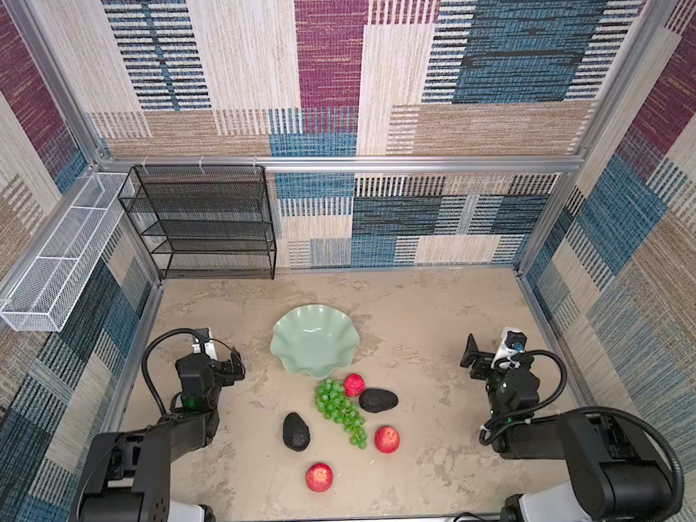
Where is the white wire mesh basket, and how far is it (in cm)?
(42, 301), 71.2 cm
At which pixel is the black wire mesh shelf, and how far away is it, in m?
(195, 221), 1.126 m
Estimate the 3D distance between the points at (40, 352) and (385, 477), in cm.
76.2
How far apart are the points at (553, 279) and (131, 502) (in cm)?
115.9
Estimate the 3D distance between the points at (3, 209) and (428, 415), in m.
0.965
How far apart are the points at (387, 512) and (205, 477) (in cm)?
39.8
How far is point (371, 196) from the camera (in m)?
1.077
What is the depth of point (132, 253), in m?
1.146
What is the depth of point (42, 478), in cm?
77.1
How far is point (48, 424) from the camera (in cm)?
79.0
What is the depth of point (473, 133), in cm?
93.2
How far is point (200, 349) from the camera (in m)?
0.792
